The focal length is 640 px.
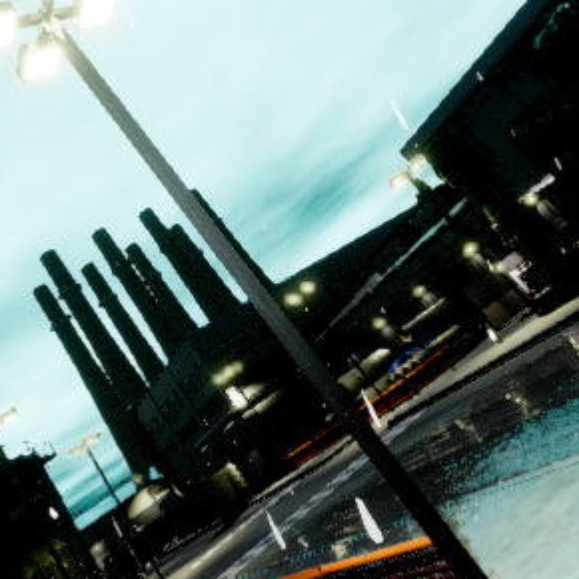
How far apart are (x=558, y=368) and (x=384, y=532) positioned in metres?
8.98

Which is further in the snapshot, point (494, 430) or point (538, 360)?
point (538, 360)

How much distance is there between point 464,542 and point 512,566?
2169mm

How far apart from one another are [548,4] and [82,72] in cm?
2452

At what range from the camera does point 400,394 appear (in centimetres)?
4619

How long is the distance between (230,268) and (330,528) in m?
16.7

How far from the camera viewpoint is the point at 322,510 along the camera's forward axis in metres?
27.7

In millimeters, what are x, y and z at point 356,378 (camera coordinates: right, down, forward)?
(4420, 6385, 52663)

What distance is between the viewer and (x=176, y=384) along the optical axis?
6772 centimetres

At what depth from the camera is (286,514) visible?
34.8 meters

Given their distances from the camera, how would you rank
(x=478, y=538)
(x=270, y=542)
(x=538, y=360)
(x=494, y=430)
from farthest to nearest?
(x=270, y=542) → (x=538, y=360) → (x=494, y=430) → (x=478, y=538)

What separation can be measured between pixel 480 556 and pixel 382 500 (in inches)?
429

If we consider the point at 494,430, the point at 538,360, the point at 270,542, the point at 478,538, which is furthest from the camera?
the point at 270,542

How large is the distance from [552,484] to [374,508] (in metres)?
10.2

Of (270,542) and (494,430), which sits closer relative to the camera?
(494,430)

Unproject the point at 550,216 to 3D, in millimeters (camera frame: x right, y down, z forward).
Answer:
(15288, -4918, 42827)

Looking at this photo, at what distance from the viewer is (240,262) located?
810 centimetres

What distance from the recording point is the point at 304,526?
1061 inches

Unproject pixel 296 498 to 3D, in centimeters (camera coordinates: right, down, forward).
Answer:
(-18, 1138, 3864)

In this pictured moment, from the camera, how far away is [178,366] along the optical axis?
217 ft

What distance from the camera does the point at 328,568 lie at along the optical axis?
33.1 ft

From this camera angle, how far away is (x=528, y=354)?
29.1 m
